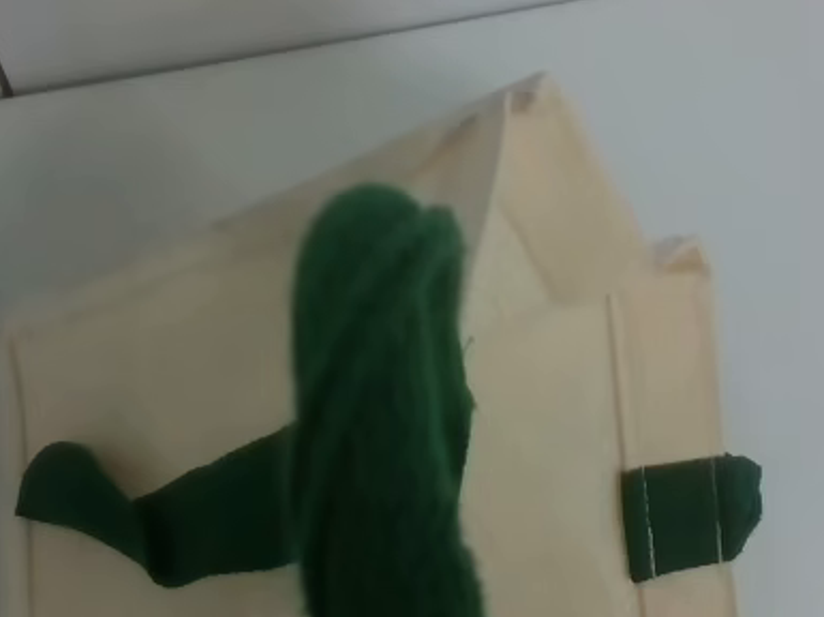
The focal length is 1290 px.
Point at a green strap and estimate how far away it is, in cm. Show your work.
Location: (692, 510)
Endpoints: (685, 460), (702, 564)
Apparent size = sqrt((702 - 685)**2 + (564 - 460)**2) = 105 px
Real size ~ 3.7 cm
Depth = focal length * real size / apparent size = 1290 * 3.7 / 105 = 45.5 cm
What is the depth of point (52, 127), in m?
0.50
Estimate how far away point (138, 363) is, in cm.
47.3
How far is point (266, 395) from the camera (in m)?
0.46
